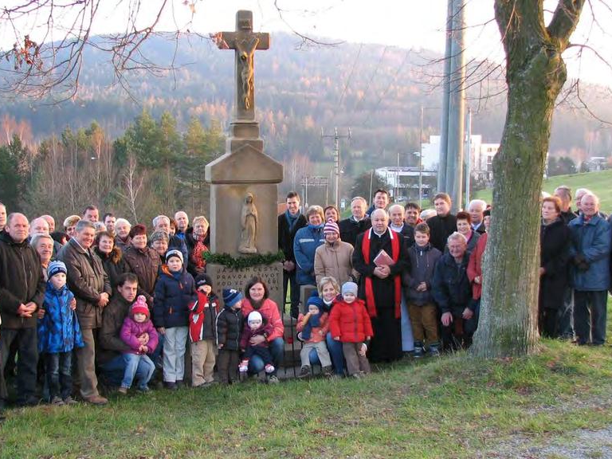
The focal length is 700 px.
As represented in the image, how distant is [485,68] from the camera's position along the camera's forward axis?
8.49m

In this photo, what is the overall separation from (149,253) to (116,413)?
6.73 ft

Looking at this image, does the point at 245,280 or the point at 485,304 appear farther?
the point at 245,280

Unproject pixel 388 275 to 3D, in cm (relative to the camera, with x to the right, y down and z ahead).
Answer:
(101, 56, 866)

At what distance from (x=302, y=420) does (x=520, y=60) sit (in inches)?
154

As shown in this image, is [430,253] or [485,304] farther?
[430,253]

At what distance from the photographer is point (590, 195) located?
335 inches

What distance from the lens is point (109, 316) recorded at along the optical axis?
7575mm

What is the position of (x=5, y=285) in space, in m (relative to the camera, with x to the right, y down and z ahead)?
(-2.85, 0.53, 6.63)

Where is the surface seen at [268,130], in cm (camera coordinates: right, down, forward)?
(-350, -935, 6627)

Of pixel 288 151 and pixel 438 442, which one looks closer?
pixel 438 442

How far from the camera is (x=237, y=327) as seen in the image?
7942 mm

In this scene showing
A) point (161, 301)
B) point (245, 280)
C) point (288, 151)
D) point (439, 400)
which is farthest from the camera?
point (288, 151)

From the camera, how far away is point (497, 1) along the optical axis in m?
6.79

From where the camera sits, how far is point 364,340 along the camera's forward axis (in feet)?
26.6

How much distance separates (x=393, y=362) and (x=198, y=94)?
6902 cm

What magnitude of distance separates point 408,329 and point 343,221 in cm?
209

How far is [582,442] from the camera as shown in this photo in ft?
16.4

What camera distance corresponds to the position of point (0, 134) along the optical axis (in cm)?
6546

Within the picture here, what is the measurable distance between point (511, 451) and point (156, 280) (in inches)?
181

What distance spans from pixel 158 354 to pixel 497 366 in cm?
375

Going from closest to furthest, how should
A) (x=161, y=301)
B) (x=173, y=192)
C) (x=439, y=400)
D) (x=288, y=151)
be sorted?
(x=439, y=400), (x=161, y=301), (x=173, y=192), (x=288, y=151)

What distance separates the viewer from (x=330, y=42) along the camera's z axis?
780 centimetres
